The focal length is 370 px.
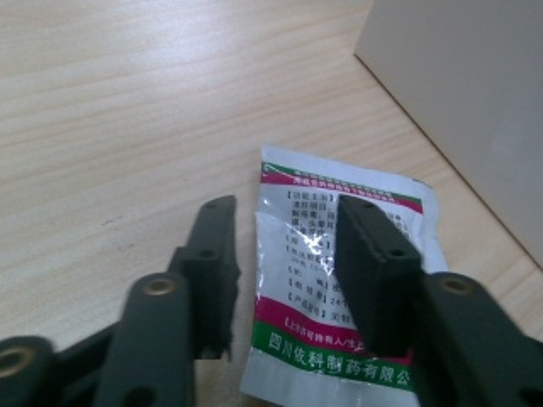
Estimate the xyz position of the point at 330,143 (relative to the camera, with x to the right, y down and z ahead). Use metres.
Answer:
(0.023, -0.024, 0.149)

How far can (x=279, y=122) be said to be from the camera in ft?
0.489

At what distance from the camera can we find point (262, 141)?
143mm

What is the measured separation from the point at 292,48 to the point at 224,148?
2.74 inches

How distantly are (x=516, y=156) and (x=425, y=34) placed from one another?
0.184ft

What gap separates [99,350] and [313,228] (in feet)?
0.199

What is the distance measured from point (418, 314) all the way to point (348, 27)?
163mm

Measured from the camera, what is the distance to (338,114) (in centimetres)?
15.8

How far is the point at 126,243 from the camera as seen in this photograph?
0.368 ft

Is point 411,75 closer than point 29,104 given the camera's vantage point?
No

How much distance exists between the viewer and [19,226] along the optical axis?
4.24 inches

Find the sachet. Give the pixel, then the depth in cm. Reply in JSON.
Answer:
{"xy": [333, 289], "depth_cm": 9.2}

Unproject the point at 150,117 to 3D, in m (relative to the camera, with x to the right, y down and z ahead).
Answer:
(-0.047, -0.033, 0.138)

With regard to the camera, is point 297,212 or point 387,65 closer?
point 297,212

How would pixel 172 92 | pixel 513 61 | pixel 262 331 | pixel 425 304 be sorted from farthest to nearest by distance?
pixel 172 92, pixel 513 61, pixel 262 331, pixel 425 304

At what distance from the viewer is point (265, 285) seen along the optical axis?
0.327ft

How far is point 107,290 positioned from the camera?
0.104 m

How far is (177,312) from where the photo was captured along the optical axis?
0.198 feet
